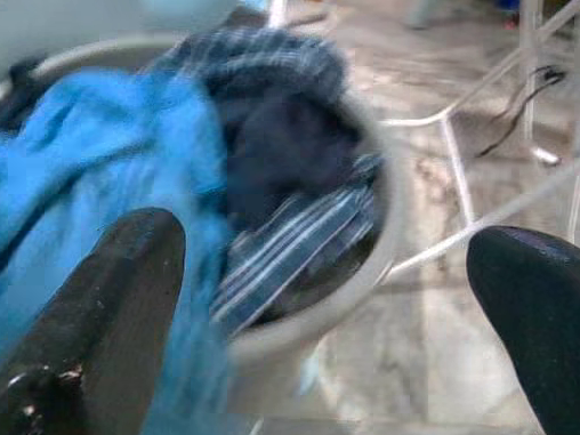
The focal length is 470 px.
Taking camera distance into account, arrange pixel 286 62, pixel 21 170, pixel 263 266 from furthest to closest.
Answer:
pixel 286 62 > pixel 263 266 > pixel 21 170

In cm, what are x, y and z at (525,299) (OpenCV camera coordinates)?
(4.3, 1.5, 8.3)

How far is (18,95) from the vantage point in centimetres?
35.9

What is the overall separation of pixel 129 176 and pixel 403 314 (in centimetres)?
82.4

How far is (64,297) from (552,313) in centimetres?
7.5

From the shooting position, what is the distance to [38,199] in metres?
0.23

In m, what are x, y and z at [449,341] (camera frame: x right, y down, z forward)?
(0.328, 0.257, 0.951)

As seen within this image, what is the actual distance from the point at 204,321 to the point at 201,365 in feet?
0.07

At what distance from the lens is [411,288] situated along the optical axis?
102.6 centimetres

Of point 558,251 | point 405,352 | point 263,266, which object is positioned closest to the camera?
point 558,251

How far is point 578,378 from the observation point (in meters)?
0.07

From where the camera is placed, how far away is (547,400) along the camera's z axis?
76 mm

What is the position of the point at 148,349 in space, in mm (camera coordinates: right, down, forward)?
(-24, 23, 81)

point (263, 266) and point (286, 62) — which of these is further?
point (286, 62)

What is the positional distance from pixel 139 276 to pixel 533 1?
1038mm

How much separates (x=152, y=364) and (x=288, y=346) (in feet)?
0.60

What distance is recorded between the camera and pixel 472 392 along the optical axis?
88.7 cm

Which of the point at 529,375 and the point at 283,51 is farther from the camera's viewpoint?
the point at 283,51

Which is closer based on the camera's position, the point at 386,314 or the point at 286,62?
the point at 286,62

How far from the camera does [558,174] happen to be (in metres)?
0.83

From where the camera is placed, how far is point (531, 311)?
81 millimetres

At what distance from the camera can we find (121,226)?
0.09 meters

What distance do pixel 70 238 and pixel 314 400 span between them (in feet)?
2.35
